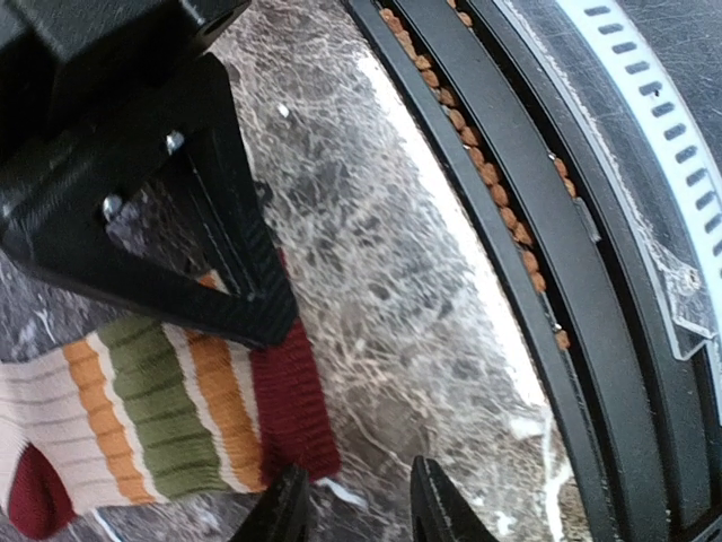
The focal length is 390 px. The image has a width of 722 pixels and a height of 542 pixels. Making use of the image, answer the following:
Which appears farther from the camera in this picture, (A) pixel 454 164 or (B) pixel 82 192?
(A) pixel 454 164

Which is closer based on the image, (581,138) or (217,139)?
(217,139)

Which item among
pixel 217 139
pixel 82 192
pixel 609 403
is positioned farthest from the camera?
pixel 609 403

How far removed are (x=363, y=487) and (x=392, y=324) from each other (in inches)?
2.36

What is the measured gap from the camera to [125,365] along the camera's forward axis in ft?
0.420

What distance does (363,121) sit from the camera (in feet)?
0.432

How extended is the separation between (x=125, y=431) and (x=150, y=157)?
0.379ft

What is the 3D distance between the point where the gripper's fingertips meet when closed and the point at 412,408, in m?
0.038

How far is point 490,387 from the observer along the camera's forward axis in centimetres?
12.3

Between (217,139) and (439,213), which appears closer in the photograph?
(217,139)

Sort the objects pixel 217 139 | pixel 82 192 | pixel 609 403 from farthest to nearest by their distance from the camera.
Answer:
pixel 609 403
pixel 217 139
pixel 82 192

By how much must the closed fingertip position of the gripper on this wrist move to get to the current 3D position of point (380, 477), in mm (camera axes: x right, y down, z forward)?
(8, 18, 31)

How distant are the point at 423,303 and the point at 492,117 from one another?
73 mm

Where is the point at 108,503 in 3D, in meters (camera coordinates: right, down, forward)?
(-0.108, 0.102, 0.127)

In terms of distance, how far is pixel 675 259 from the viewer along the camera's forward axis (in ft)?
0.383

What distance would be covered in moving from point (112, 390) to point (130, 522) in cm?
6.4

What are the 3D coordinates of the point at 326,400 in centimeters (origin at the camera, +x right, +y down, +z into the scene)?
(-0.9, 4.3, 12.6)

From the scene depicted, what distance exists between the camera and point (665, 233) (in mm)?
118

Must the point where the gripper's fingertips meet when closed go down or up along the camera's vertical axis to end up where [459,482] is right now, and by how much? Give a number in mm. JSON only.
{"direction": "down", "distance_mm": 21}

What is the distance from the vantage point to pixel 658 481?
11.4 cm

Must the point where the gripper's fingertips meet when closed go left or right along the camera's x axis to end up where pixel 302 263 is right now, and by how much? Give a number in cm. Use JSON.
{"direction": "left", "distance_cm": 1.9}

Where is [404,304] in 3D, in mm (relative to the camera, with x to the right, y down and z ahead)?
(17, 10, 127)

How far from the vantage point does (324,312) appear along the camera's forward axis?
0.128 m

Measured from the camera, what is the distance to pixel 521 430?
0.398 ft

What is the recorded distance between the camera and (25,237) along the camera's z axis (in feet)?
0.165

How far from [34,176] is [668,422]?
216 millimetres
